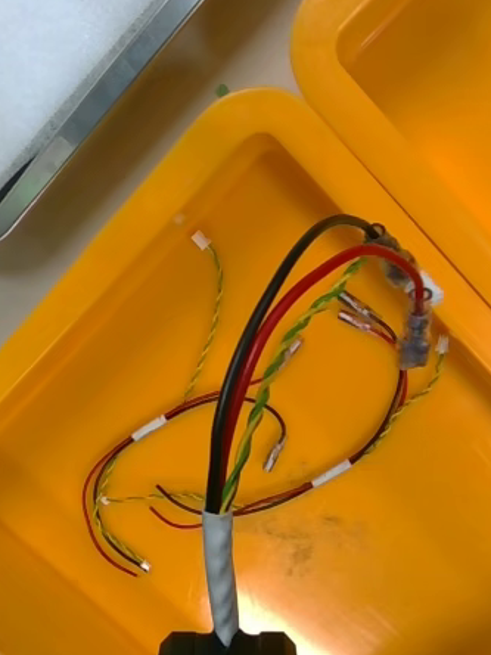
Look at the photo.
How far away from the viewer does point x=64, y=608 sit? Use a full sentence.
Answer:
From where the picture was taken, point x=64, y=608 is about 334 millimeters away.
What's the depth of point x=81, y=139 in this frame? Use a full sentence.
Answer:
Point x=81, y=139 sits 243 millimeters from the camera.
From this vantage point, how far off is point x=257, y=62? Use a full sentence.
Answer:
From where the picture was taken, point x=257, y=62 is about 258 millimeters away.
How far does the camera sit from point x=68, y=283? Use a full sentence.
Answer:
The distance between the lens and point x=68, y=283 is 225 millimeters.
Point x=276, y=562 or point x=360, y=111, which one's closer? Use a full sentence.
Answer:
Point x=360, y=111 and point x=276, y=562 differ in depth, and the closer of them is point x=360, y=111.
